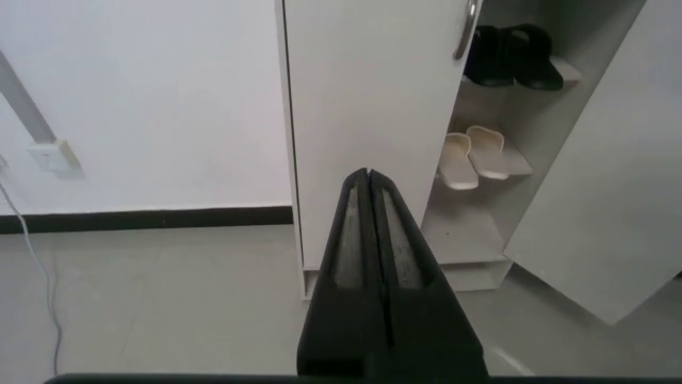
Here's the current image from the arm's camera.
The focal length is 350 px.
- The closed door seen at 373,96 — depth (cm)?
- Roughly 52.9 cm.
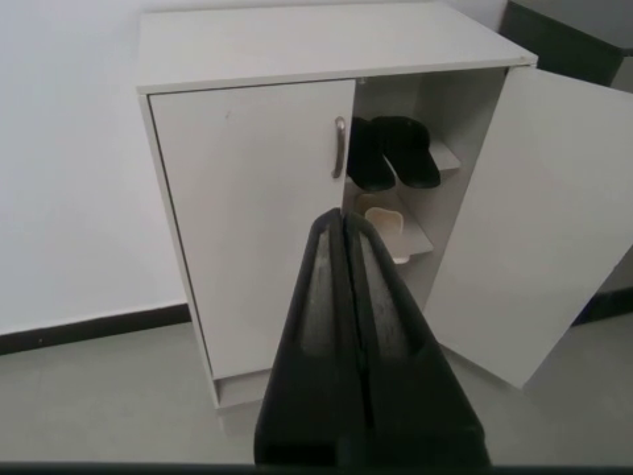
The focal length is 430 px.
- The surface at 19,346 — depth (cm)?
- Roughly 111.2 cm.
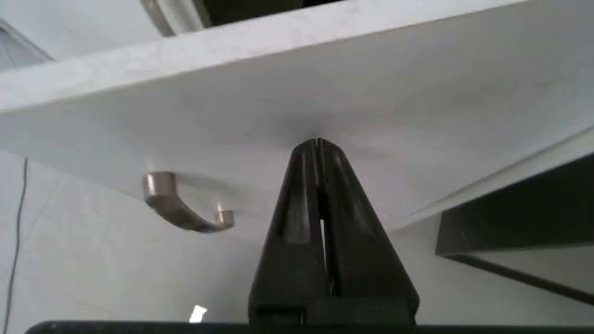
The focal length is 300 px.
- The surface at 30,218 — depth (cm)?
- Roughly 99.9 cm.
